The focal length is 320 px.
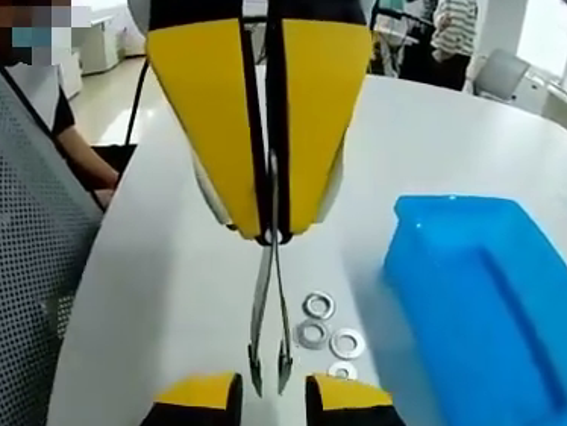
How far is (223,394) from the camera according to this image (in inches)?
3.34

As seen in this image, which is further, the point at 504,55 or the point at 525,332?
the point at 504,55

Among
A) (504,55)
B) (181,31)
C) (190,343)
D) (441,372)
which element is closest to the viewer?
(181,31)

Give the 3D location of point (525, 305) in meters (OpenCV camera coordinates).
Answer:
(0.182, 0.066, 0.183)

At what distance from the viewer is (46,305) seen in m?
0.167

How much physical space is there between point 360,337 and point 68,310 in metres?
0.201

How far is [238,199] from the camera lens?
0.197 feet

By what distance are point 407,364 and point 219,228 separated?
0.159 metres

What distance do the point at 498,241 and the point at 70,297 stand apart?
33.5 cm

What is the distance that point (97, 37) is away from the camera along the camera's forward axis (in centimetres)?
295.4

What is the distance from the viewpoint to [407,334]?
0.174 metres

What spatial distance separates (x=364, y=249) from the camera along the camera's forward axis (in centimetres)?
22.9

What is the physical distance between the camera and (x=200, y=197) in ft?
0.849

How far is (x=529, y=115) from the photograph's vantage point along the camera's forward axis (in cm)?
70.8

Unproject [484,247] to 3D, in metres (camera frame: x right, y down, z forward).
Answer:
(0.166, 0.027, 0.227)

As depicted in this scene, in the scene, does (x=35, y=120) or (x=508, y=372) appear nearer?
(x=508, y=372)

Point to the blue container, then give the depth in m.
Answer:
(496,314), 0.183 m

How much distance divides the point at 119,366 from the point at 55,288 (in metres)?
0.088
